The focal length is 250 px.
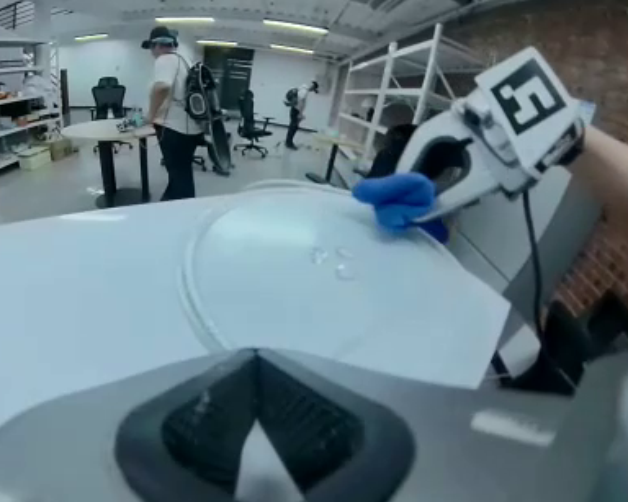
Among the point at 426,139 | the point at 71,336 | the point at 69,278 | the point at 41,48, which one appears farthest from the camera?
the point at 41,48

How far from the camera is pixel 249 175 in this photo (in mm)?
3208

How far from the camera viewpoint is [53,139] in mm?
2134

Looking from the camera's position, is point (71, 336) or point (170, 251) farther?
point (170, 251)

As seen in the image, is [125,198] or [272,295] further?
[125,198]

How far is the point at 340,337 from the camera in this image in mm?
153

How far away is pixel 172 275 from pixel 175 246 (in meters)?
0.036

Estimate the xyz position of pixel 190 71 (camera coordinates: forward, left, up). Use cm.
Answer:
(125.4, 77.1, 123.2)

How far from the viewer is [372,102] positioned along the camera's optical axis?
3.345 metres

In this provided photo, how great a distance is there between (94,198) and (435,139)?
9.403 ft

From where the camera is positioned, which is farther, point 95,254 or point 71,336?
point 95,254

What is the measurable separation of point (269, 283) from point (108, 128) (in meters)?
2.288

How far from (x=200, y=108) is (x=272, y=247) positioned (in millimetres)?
1687

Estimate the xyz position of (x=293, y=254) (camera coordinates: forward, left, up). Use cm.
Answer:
(19.5, 1.6, -0.3)

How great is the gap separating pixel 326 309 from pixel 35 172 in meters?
4.065

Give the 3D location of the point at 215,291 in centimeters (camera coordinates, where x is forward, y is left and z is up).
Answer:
(15.1, 6.4, -2.8)

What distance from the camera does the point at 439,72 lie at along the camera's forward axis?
64.92 inches

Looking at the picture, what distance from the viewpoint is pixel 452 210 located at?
0.241 meters

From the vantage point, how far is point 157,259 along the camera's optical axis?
15.9 centimetres

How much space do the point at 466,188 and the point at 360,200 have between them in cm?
10.5

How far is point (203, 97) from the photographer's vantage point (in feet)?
4.406

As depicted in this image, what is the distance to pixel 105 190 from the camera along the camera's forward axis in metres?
1.600

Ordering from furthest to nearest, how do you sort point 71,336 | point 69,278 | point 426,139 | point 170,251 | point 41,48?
point 41,48, point 426,139, point 170,251, point 69,278, point 71,336
